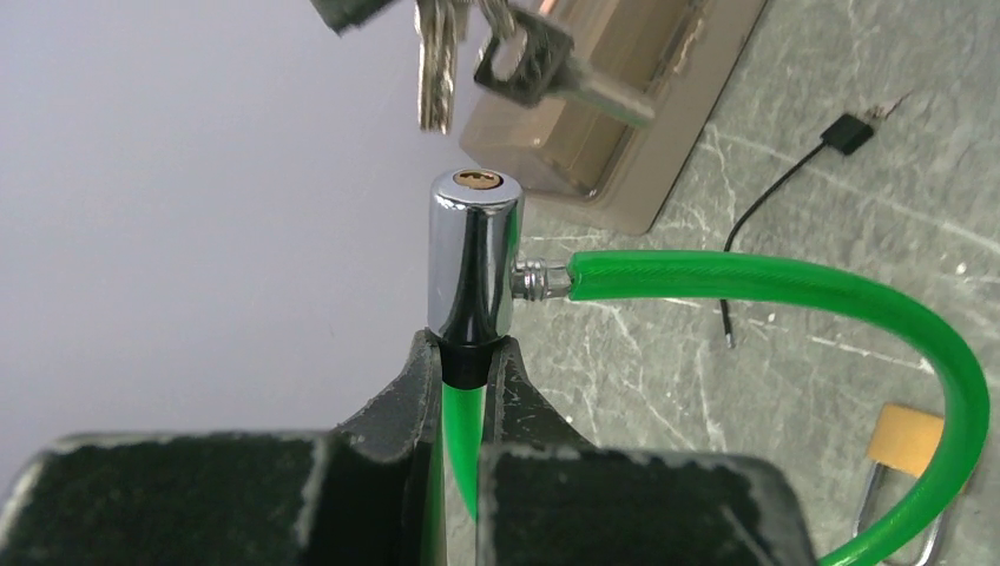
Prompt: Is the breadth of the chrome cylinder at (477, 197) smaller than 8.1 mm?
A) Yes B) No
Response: B

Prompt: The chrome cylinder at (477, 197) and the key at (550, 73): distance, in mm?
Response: 30 mm.

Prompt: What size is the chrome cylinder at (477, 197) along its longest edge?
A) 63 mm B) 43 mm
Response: B

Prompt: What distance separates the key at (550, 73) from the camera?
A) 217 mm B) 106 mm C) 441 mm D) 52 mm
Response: B

